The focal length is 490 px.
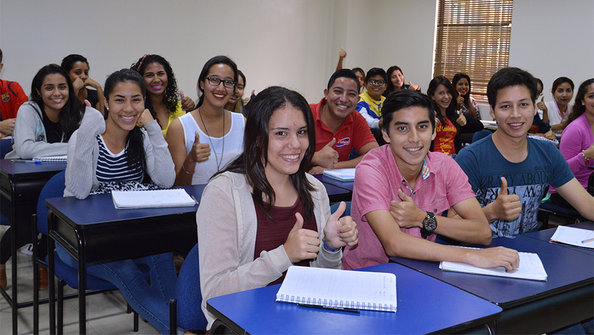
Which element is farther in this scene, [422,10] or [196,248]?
[422,10]

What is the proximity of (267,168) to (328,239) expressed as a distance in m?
0.30

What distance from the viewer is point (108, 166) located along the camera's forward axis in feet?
7.73

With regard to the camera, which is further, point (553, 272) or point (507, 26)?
point (507, 26)

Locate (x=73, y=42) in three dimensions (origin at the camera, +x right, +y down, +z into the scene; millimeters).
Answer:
(-2499, -1392, 5418)

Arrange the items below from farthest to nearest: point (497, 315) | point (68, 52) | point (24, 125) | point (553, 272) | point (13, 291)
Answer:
point (68, 52)
point (24, 125)
point (13, 291)
point (553, 272)
point (497, 315)

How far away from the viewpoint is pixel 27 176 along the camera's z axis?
2.50 m

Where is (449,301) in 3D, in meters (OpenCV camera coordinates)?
(0.38, 0.33, 1.20)

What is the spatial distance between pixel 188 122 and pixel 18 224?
3.36 feet

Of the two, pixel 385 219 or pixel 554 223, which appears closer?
pixel 385 219

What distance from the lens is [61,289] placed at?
2006 mm

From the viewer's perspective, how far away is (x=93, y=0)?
18.0 feet

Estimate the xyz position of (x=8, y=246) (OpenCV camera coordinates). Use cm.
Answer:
(-168, 46, 283)

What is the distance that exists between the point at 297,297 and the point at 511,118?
4.42ft

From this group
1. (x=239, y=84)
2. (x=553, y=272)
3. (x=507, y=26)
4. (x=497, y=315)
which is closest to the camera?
(x=497, y=315)

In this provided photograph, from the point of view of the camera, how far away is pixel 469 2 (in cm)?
748

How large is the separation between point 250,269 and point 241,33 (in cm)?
605

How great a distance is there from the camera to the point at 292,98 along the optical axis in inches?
59.5

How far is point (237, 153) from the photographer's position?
2822mm

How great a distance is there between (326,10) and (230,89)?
5.61 meters

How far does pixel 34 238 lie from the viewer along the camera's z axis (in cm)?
211

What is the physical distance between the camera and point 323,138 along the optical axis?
10.7 ft

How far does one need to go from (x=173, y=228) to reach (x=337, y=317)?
3.58ft
